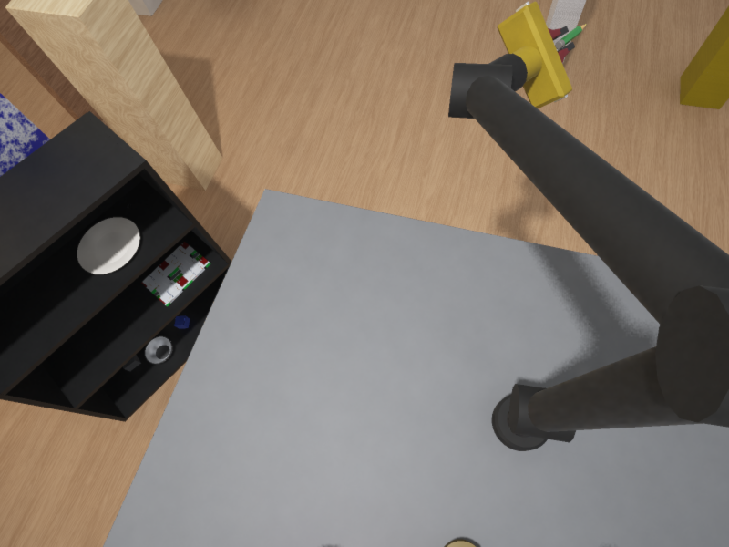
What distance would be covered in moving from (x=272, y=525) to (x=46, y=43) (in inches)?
62.77

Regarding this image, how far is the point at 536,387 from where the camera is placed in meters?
0.54

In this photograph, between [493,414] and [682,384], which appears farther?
[493,414]

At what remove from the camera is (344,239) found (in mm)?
825

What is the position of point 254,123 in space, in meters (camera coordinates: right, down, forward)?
(-0.540, -0.737, 2.169)

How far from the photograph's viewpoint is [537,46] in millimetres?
560

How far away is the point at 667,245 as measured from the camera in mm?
232

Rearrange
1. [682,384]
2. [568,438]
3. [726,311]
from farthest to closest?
[568,438]
[682,384]
[726,311]

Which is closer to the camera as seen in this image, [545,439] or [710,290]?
[710,290]

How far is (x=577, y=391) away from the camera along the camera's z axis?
362 millimetres

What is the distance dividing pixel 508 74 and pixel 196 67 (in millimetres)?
2339

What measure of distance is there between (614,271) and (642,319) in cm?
54.2

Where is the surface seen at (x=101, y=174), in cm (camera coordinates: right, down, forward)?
(-61.5, -23.1, 103.2)

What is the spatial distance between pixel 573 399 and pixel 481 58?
221.3 cm

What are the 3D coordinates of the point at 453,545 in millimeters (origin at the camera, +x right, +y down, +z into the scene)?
(119, 365, 592)

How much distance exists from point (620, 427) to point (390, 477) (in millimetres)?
401

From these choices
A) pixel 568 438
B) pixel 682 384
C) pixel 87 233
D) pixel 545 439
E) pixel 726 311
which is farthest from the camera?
pixel 87 233

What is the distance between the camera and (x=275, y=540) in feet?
2.07

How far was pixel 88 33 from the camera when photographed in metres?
1.30

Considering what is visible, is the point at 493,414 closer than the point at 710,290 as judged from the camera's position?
No

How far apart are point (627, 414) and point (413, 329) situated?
1.504 ft

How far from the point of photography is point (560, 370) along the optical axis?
0.69 meters

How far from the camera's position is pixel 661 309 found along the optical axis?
0.737 ft
